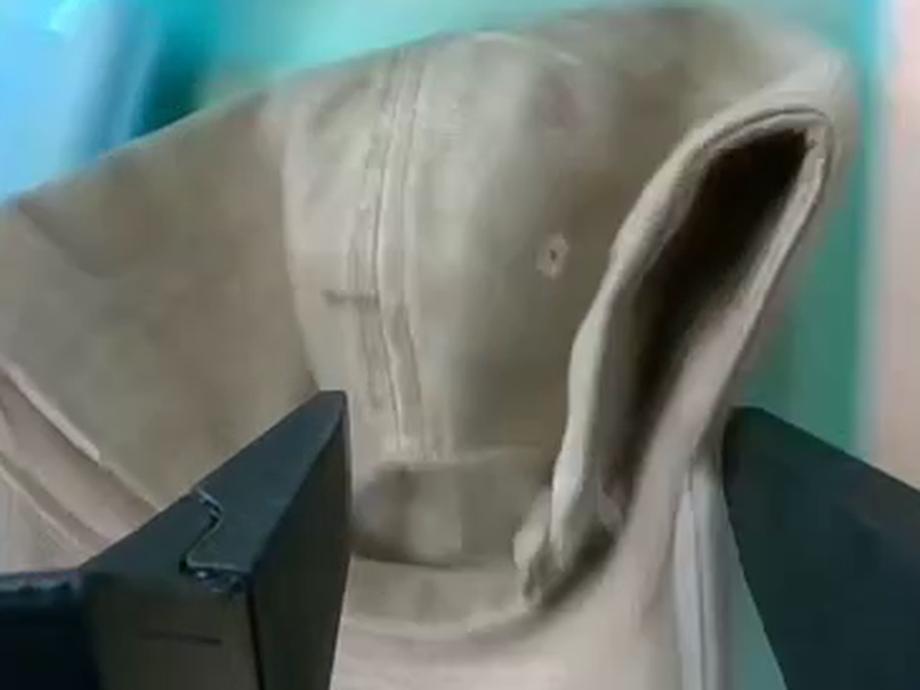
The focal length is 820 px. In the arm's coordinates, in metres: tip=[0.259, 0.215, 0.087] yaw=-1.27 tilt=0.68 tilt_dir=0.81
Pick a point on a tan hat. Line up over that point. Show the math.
Tan hat: pixel (452, 300)
Going straight down, the gripper lands at: (587, 450)
Error right in the picture ≈ -0.025 m
Error up in the picture ≈ 0.025 m
Picture right, in the arm's axes = (cos(yaw), sin(yaw)) = (cos(-1.27), sin(-1.27)) = (0.296, -0.955)
Picture up, in the arm's axes = (-sin(yaw), cos(yaw)) = (0.955, 0.296)
Move = error right × picture right + error up × picture up = -0.025 × (0.296, -0.955) + 0.025 × (0.955, 0.296) = (0.016, 0.031) m
Target = tip + move = (0.259, 0.215) + (0.016, 0.031) = (0.275, 0.246) m
Length of the move = √(0.016² + 0.031²) = 0.035 m
Lined up before the move (within 0.02 m)? 0.035 ≥ 0.02, so no
